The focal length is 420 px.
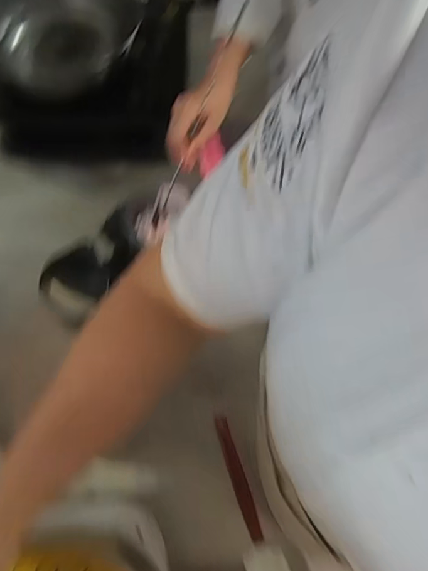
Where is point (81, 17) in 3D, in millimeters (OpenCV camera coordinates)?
(-240, -471, 735)

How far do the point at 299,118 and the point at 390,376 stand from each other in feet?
0.42

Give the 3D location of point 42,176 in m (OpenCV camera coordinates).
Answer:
(-0.352, -0.221, 0.816)

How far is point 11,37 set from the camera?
693 mm

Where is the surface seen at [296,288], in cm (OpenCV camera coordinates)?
(4.2, 0.2, 24.0)

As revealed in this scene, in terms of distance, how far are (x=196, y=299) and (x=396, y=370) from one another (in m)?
0.14

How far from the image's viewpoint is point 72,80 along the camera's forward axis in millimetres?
658

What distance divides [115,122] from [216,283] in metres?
0.55

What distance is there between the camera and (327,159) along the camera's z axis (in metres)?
0.20

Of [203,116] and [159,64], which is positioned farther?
[159,64]

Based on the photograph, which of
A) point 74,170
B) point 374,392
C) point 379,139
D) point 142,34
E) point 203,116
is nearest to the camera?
point 379,139

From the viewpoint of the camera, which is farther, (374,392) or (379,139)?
(374,392)

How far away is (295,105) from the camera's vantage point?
220 millimetres

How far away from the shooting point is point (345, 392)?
0.22m

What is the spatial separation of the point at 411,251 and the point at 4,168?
804 millimetres

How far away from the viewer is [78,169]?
815 mm

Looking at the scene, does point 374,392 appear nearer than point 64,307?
Yes

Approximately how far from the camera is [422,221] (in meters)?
0.19

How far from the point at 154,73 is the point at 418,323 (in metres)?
0.63

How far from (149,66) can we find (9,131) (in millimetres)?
275

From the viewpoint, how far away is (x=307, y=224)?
0.22 m

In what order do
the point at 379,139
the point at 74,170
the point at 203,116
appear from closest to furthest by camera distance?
1. the point at 379,139
2. the point at 203,116
3. the point at 74,170

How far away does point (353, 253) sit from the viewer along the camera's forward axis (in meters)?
0.21
